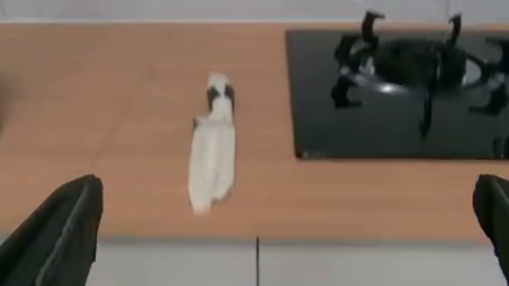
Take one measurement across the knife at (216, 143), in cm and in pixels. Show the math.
Real size ≈ 4.0 cm
Edge pixels: (192, 143), (234, 143)
Apparent size = 234 - 192 = 42 px
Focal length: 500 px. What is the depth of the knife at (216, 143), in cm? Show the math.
Distance = focal length · real size / apparent size = 500 · 4.0 / 42 = 47.6 cm
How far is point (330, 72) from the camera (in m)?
0.626
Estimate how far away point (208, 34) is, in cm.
76.9
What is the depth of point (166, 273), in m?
0.481
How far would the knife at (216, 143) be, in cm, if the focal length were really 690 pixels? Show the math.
Distance = focal length · real size / apparent size = 690 · 4.0 / 42 = 65.7 cm
